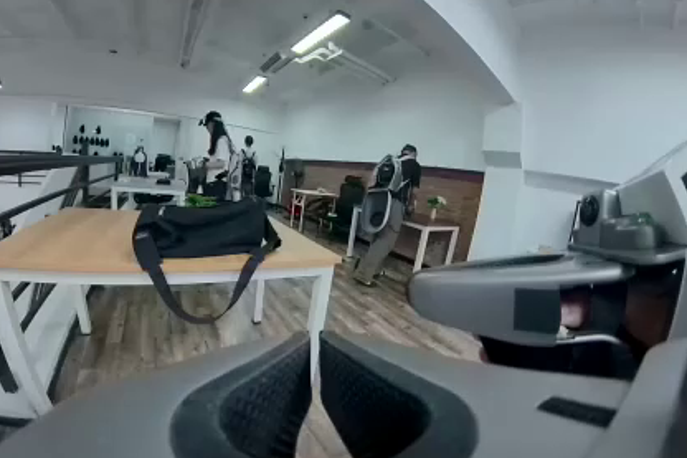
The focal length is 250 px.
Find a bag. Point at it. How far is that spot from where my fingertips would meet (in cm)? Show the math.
Where the fingertips would meet: pixel (326, 326), depth ≈ 11.0 cm
Bag: pixel (236, 229), depth ≈ 82.1 cm
Ahead = object depth - fingertip depth = 82.1 - 11.0 = 71.1 cm
Right of the fingertips ≈ -25.4 cm
Down from the fingertips ≈ 0.5 cm
Total distance = √(ahead² + right² + down²) = √(71.1² + (-25.4)² + 0.5²) = 75.5 cm
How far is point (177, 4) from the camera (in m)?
3.021
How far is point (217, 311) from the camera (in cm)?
168.2
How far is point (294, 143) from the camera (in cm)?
597.3
